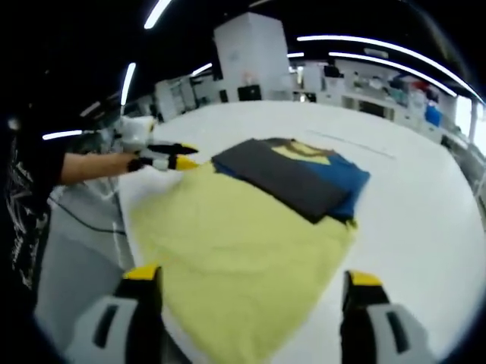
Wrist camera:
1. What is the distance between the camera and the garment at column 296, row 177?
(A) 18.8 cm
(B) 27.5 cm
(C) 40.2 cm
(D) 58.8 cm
(B) 27.5 cm
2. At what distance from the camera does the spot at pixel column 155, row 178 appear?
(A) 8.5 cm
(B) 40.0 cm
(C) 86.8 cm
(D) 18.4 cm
(B) 40.0 cm
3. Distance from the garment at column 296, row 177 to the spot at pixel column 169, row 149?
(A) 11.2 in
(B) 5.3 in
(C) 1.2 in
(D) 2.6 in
(A) 11.2 in
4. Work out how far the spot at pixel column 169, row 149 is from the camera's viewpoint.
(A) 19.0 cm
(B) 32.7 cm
(B) 32.7 cm
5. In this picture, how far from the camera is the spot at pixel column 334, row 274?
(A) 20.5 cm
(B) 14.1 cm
(B) 14.1 cm
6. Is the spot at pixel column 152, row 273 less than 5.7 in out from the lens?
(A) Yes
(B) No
(A) Yes
